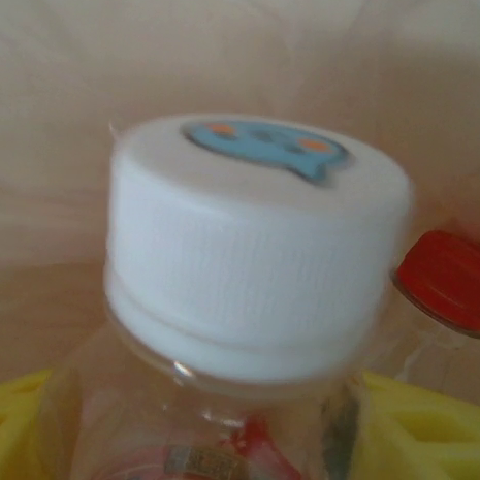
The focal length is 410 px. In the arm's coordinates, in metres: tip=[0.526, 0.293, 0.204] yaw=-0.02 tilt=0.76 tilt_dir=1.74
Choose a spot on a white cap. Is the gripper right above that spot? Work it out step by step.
White cap: pixel (258, 253)
Going straight down, the gripper lands at: (197, 386)
Error right in the image ≈ 0.017 m
Error up in the image ≈ 0.023 m
Image right, in the arm's axes = (cos(yaw), sin(yaw)) = (cos(-0.02), sin(-0.02)) = (1.000, -0.020)
Image up, in the arm's axes = (-sin(yaw), cos(yaw)) = (0.020, 1.000)
Move = error right × image right + error up × image up = 0.017 × (1.000, -0.020) + 0.023 × (0.020, 1.000) = (0.017, 0.023) m
Goal = tip + move = (0.526, 0.293) + (0.017, 0.023) = (0.543, 0.316) m
Distance to move = √(0.017² + 0.023²) = 0.029 m
Lined up (within 0.02 m)? 0.029 ≥ 0.02, so no
